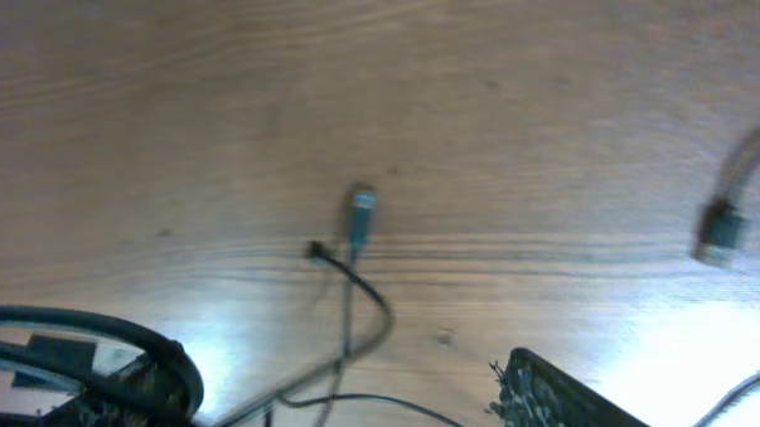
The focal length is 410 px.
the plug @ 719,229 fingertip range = 241 mm
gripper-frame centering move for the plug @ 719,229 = right by 201 mm and down by 29 mm
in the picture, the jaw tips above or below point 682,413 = above
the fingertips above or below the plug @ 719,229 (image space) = below
